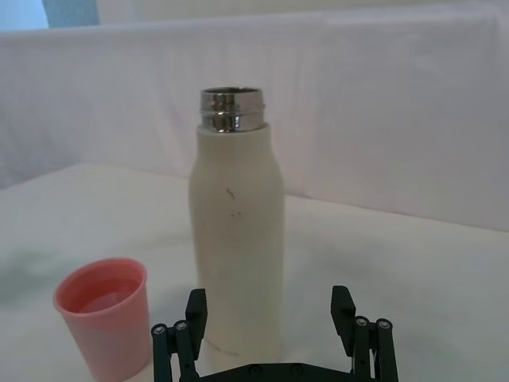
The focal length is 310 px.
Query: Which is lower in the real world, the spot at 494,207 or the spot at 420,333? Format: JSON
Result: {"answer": "spot at 420,333"}
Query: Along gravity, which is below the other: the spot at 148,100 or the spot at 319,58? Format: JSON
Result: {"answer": "spot at 148,100"}
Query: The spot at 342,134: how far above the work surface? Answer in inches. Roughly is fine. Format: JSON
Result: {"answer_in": 5}
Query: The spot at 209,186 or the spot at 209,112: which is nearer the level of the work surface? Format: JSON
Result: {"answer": "spot at 209,186"}
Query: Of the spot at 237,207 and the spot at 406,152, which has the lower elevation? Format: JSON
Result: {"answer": "spot at 406,152"}
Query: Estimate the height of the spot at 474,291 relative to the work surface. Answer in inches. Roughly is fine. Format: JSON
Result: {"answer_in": 0}
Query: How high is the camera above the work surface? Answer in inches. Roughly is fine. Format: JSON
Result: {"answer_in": 10}
